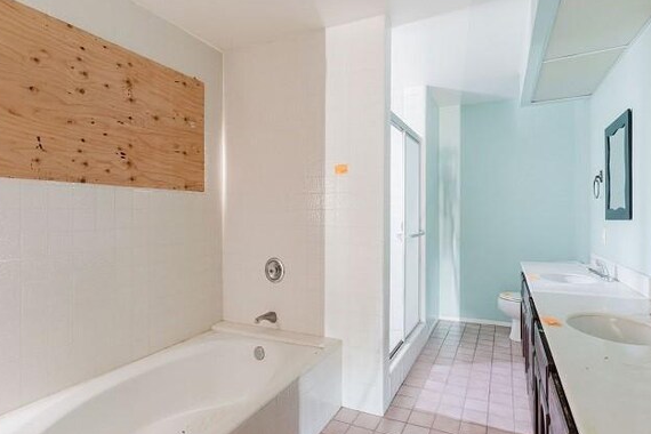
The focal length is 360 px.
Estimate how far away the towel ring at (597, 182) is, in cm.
282.2
